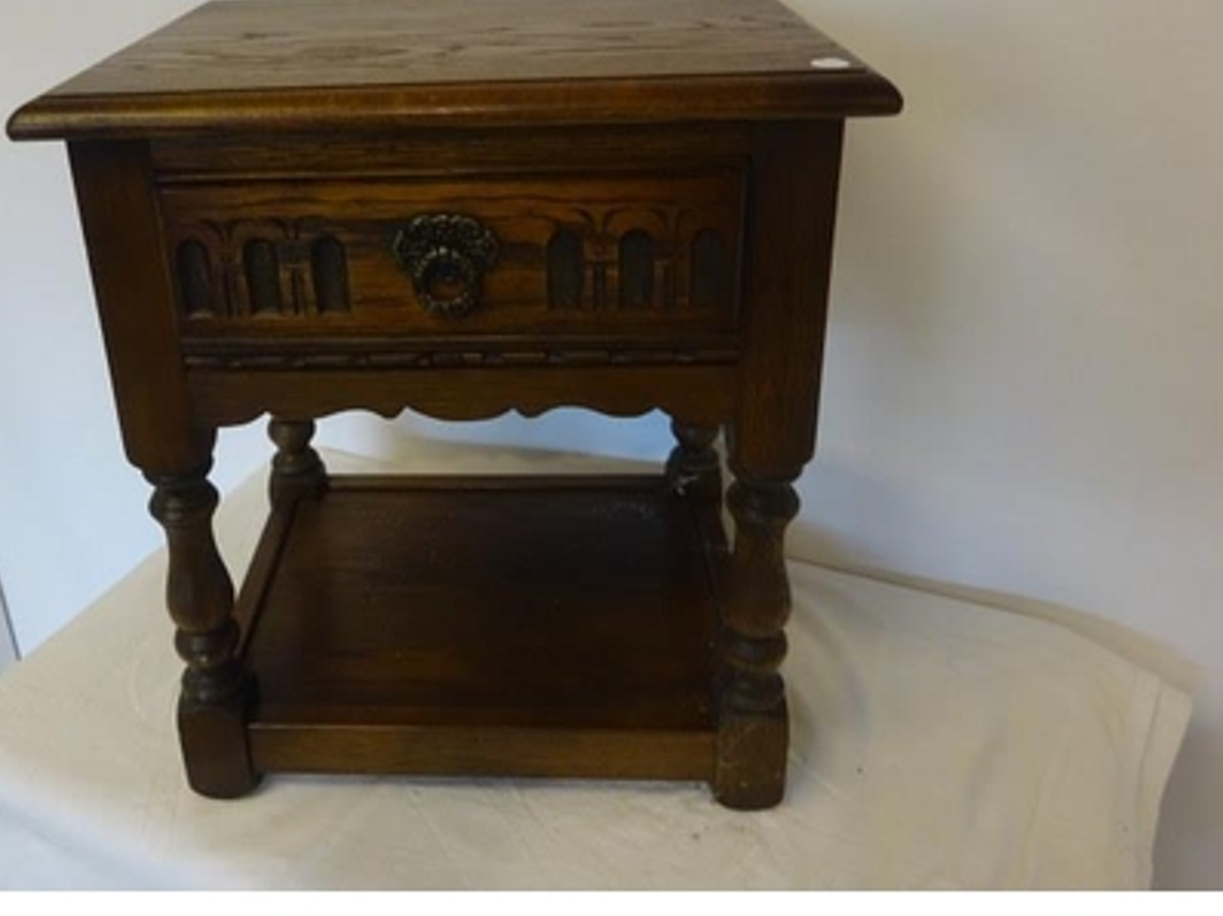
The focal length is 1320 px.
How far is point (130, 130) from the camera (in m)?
0.693
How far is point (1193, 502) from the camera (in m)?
1.046
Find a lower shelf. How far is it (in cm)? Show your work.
Position in the image: (483, 631)
Opposite edges: (244, 625), (711, 631)
Apparent size = √((711 - 244)² + (631 - 625)²) = 467 px
Real size ≈ 33.4 cm
Depth = focal length · real size / apparent size = 1320 · 33.4 / 467 = 94.4 cm
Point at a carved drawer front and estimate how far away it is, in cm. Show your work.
Position in the image: (456, 265)
Opposite edges: (173, 265), (739, 259)
Apparent size = √((739 - 173)² + (265 - 259)²) = 566 px
Real size ≈ 31.5 cm
Depth = focal length · real size / apparent size = 1320 · 31.5 / 566 = 73.5 cm
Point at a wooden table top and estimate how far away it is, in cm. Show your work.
Position in the image: (471, 63)
Opposite edges: (10, 124), (877, 75)
Apparent size = √((877 - 10)² + (124 - 75)²) = 868 px
Real size ≈ 47.9 cm
Depth = focal length · real size / apparent size = 1320 · 47.9 / 868 = 72.8 cm
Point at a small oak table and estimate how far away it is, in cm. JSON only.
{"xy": [471, 308], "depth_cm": 73.9}
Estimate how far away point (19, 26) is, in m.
1.143
